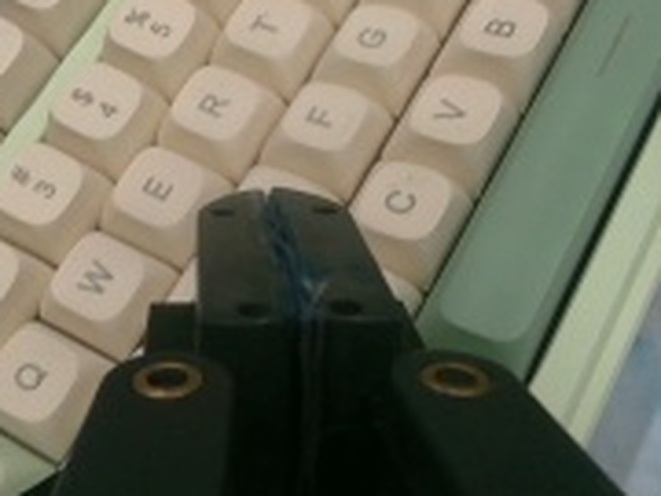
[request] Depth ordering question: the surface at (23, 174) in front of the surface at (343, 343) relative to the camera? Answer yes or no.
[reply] No
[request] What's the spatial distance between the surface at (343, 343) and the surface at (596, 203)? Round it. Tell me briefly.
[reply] Somewhere around 6 centimetres.
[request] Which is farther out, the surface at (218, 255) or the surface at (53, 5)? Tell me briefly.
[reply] The surface at (53, 5), I'd say.
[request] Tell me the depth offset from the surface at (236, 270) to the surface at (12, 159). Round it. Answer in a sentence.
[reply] It's 4 centimetres farther away.
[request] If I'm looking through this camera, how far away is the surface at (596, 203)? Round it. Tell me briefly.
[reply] Roughly 13 centimetres from the viewpoint.
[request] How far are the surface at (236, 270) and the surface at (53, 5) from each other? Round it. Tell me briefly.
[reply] ~9 centimetres
